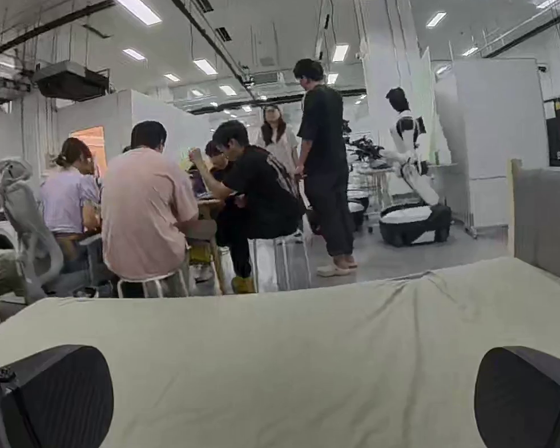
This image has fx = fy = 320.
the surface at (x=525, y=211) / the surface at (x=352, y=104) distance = 6.6 m
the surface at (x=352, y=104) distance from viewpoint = 6.9 m
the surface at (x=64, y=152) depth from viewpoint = 1.8 m
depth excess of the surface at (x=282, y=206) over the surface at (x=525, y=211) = 1.1 m
